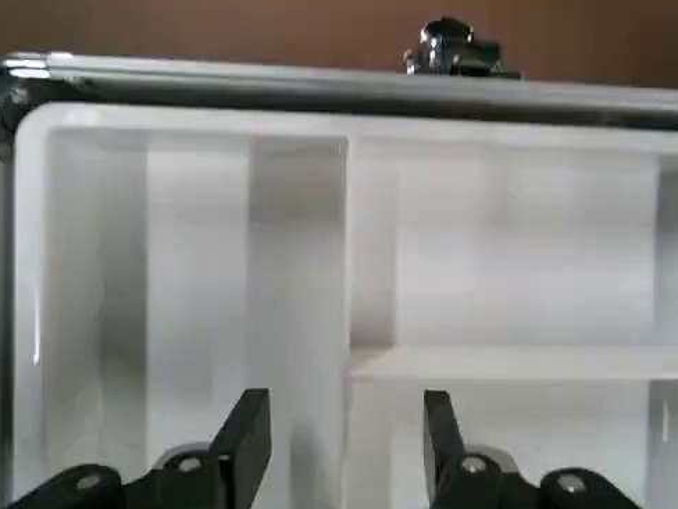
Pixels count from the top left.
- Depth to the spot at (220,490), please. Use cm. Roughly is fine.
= 11
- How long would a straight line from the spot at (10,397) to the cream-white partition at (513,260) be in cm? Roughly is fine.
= 15
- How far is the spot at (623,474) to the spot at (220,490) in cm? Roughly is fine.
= 16
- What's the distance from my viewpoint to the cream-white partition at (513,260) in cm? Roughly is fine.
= 18
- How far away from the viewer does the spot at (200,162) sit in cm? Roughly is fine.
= 18
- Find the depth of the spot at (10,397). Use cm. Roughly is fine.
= 15
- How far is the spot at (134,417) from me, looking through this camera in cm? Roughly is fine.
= 18
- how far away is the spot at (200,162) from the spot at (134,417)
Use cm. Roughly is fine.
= 9
